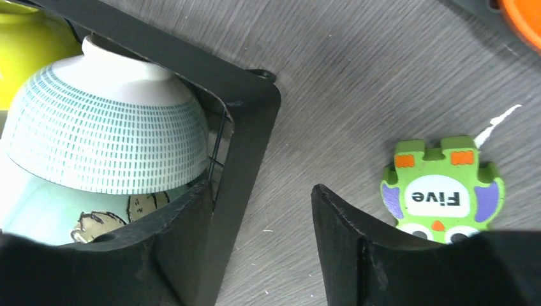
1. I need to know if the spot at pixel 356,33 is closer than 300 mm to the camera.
yes
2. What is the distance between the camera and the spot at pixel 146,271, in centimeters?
6.6 cm
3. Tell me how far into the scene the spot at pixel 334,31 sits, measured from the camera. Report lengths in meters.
0.153 m
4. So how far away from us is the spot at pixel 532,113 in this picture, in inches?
5.0 in
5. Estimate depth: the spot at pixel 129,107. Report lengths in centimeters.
13.6 cm
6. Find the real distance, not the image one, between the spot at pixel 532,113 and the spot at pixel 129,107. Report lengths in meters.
0.191 m
